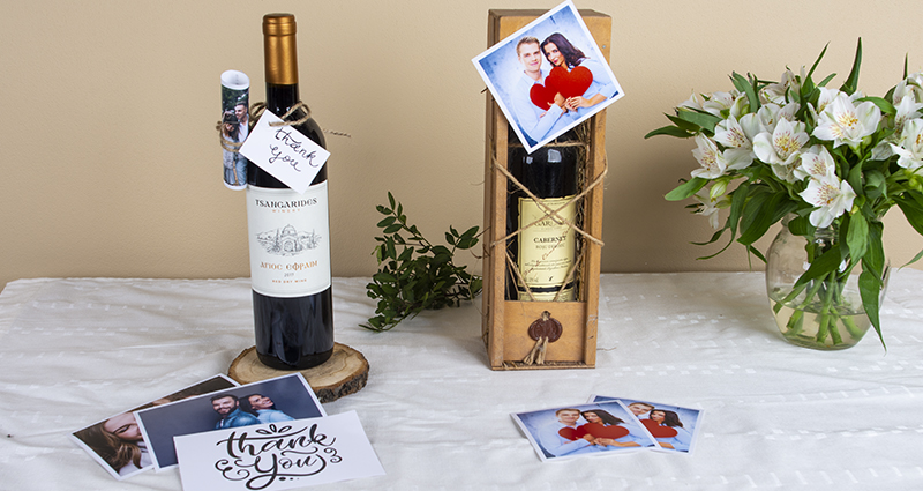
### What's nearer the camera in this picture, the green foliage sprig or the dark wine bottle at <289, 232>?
the dark wine bottle

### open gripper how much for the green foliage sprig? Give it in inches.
4.4 inches

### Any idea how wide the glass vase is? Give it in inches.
4.7 inches

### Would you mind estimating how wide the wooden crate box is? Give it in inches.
4.1 inches

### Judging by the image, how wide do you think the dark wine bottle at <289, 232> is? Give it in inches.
2.5 inches

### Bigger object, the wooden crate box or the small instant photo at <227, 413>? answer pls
the wooden crate box

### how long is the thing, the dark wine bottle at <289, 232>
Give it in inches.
11.7 inches

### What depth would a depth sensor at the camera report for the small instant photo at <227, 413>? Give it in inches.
32.9 inches

